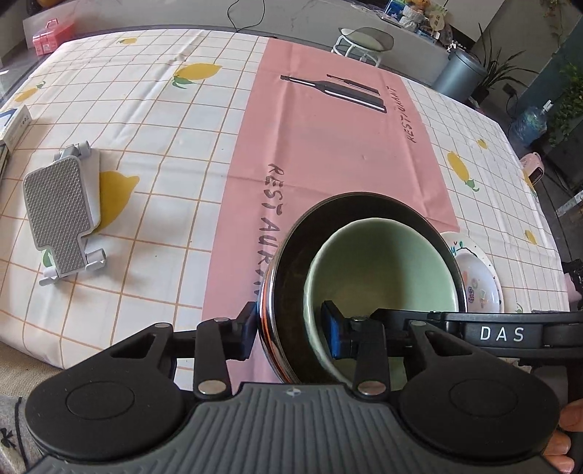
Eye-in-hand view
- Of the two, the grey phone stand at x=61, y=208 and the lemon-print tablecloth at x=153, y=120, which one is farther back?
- I'd go with the lemon-print tablecloth.
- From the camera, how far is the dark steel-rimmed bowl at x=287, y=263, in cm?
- Roughly 12.9cm from the viewpoint.
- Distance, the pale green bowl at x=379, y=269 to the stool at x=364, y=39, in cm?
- Approximately 142.3cm.
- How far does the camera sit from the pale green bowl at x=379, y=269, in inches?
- The depth is 6.3in.
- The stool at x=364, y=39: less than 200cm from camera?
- Yes.
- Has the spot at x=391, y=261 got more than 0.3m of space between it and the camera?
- No.
